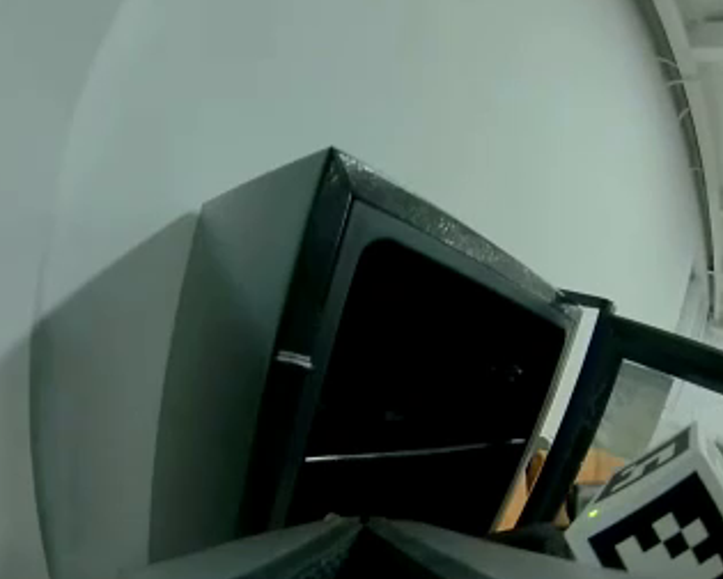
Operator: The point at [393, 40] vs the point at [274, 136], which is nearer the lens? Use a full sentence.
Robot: Between the point at [393, 40] and the point at [274, 136], the one closer to the camera is the point at [274, 136].
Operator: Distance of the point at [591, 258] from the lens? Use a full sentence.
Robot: The camera depth at the point at [591, 258] is 116.2 centimetres.
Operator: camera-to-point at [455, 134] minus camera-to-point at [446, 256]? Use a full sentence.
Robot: In this image, the point at [455, 134] is behind the point at [446, 256] by roughly 46.5 centimetres.
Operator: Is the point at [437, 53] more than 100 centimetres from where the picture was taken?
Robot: No
